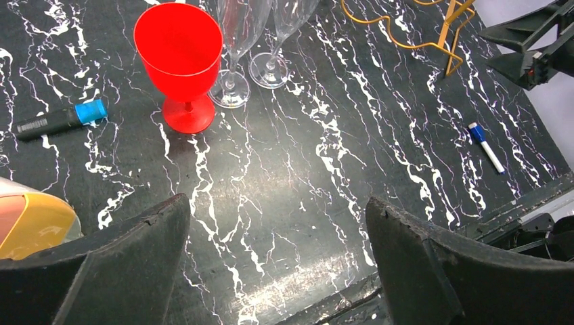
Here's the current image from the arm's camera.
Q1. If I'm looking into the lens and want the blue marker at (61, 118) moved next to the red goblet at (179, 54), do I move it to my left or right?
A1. Left.

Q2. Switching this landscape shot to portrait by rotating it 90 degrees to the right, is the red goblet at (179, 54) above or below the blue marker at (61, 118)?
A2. Below.

